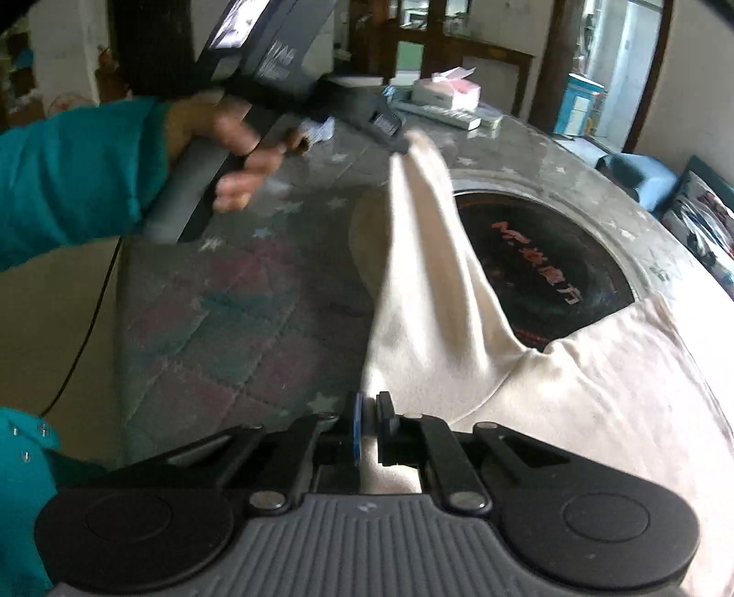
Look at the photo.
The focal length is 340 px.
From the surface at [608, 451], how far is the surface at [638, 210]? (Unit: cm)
45.6 centimeters.
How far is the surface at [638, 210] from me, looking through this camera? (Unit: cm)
40.5 centimeters.
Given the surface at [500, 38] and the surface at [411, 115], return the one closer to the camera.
The surface at [411, 115].
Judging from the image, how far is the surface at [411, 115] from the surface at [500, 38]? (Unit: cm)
243.0 centimeters.
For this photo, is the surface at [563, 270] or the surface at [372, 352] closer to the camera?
The surface at [372, 352].
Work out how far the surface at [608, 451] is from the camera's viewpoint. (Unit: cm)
16.8 centimeters.
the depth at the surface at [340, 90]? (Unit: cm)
17.7 centimeters.
